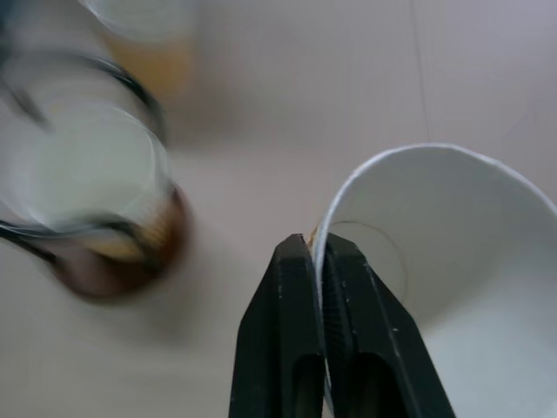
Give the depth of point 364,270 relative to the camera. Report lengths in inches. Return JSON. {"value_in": 2.8}
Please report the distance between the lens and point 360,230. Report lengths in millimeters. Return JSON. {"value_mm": 144}
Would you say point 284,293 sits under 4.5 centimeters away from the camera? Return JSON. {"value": false}
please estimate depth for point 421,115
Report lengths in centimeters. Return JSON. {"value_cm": 39.7}
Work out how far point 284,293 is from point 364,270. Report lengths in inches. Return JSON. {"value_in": 0.7}
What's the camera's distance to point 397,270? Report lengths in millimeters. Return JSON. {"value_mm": 147}
